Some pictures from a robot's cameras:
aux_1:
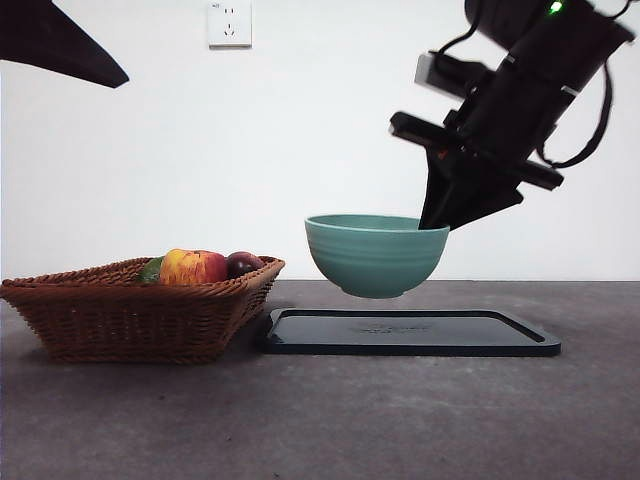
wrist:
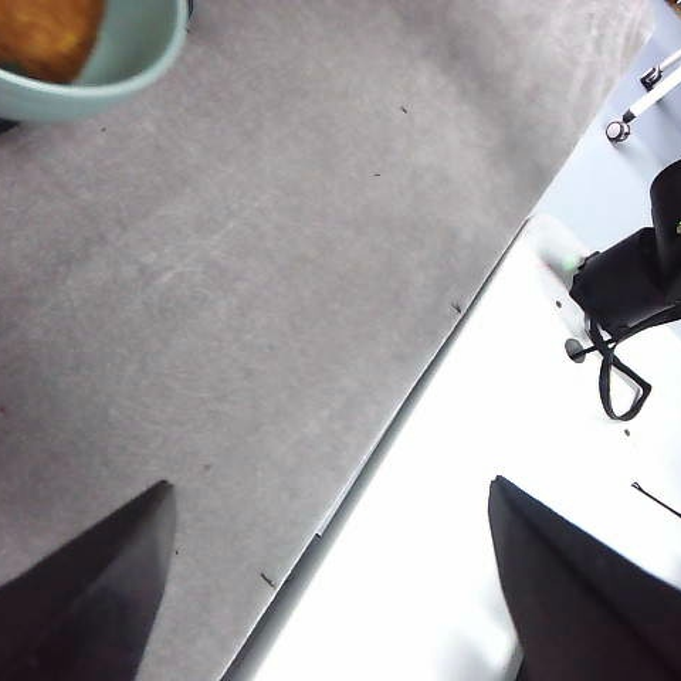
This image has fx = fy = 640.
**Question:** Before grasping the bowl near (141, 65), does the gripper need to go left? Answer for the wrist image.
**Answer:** Yes

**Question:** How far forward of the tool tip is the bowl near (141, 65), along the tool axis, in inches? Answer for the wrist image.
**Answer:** 8.2 in.

